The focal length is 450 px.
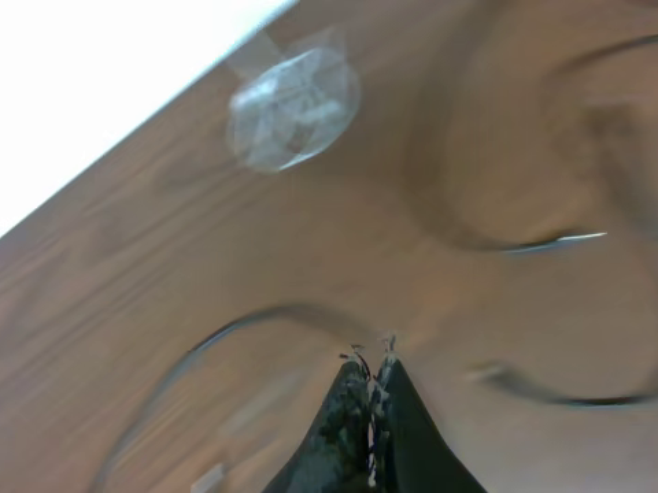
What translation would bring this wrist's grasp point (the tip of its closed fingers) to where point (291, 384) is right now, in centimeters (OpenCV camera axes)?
(-3.7, 7.8, 27.0)

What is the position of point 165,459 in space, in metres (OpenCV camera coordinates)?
(-0.134, 0.176, 0.376)

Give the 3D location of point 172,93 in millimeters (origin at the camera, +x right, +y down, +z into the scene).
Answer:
(-162, -159, 473)

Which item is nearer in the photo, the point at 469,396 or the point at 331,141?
the point at 469,396

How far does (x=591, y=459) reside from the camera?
0.295 meters

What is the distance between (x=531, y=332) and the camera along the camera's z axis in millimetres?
327

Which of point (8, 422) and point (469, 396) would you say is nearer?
point (469, 396)

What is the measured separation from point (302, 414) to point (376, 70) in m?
0.318

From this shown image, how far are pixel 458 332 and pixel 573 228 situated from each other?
12.4cm

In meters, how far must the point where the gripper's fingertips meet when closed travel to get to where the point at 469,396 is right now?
0.264

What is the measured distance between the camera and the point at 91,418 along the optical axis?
0.404m

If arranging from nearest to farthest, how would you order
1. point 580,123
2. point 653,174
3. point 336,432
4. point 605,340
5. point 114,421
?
point 336,432 < point 605,340 < point 653,174 < point 580,123 < point 114,421

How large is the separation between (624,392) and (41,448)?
48.0 centimetres

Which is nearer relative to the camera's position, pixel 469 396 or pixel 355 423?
pixel 355 423

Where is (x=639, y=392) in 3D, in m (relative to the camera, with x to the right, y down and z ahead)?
(0.219, 0.103, 0.297)

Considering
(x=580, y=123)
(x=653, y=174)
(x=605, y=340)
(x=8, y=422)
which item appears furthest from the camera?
(x=8, y=422)

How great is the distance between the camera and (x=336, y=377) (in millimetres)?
356

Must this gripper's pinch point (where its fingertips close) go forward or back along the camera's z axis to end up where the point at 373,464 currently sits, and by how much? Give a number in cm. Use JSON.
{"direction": "back", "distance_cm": 3.3}

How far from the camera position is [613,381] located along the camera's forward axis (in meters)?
0.303

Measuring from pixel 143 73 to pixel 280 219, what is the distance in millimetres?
197

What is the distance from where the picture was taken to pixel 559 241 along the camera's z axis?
1.110ft

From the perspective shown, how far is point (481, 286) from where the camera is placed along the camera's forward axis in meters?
0.345

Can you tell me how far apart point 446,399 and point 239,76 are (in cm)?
37.0

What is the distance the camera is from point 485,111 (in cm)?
38.4

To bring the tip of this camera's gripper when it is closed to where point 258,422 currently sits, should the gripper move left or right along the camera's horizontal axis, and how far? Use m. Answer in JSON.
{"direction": "left", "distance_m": 0.063}

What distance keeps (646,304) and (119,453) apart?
17.24 inches

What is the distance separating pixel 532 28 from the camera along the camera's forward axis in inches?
15.53
